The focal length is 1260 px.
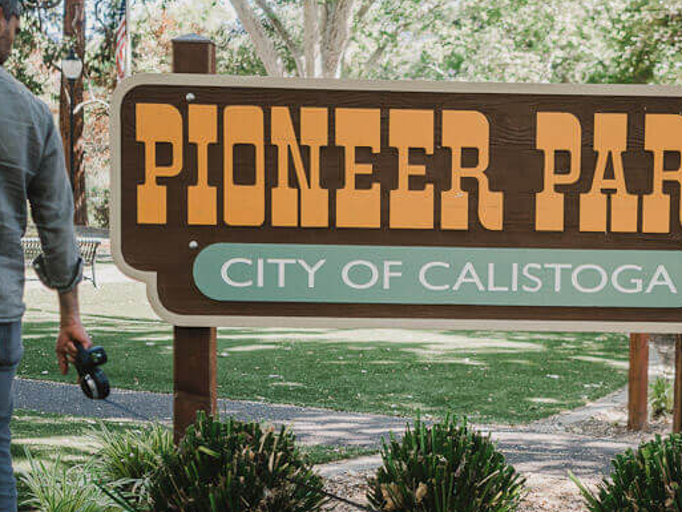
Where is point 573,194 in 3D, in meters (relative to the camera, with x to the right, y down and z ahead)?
(1.02, -0.27, 5.45)

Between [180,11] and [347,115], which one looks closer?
[347,115]

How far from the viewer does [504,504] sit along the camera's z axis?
5253mm

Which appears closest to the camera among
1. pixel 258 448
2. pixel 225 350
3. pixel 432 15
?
pixel 258 448

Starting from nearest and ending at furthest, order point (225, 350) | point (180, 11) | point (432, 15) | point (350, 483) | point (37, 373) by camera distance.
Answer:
point (350, 483)
point (37, 373)
point (225, 350)
point (432, 15)
point (180, 11)

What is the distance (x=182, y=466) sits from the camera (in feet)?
16.7

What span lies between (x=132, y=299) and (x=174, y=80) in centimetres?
1505

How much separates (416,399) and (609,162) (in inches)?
197

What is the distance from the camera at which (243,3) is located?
22.6 meters

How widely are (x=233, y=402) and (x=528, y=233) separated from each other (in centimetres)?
464

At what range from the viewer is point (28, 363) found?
11788 millimetres

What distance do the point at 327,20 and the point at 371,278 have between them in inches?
721

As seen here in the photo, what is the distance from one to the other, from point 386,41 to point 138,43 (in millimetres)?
16571

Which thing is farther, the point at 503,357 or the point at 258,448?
the point at 503,357

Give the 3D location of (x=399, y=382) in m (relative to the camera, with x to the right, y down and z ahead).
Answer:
(0.52, 1.12, 11.17)

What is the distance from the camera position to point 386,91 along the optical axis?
553 cm

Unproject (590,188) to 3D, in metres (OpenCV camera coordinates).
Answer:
(1.09, -0.30, 5.45)

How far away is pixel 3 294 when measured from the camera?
3.91 metres

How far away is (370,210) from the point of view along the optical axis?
5539mm

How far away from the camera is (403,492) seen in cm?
518

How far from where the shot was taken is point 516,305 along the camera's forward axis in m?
5.49

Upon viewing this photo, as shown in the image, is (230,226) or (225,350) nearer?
(230,226)

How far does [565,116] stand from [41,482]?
276 cm
